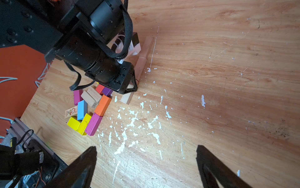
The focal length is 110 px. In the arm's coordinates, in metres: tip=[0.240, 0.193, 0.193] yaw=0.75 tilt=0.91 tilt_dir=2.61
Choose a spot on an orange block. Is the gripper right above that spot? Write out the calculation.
Orange block: at (103, 105)
Spot straight below the gripper: (173, 143)
Error right in the picture ~ -0.211 m
Error up in the picture ~ 0.102 m
Picture right, in the arm's axes = (cos(yaw), sin(yaw)) = (cos(0.75), sin(0.75)) = (0.732, 0.682)
Picture up, in the arm's axes = (-sin(yaw), cos(yaw)) = (-0.682, 0.732)
Move = error right * picture right + error up * picture up = -0.211 * (0.732, 0.682) + 0.102 * (-0.682, 0.732) = (-0.224, -0.069) m
New position = tip + move = (0.240, 0.193) + (-0.224, -0.069) = (0.016, 0.124) m
Length of the move = sqrt((-0.224)**2 + (-0.069)**2) = 0.234 m
Lined up (within 0.02 m)? 0.234 >= 0.02, so no
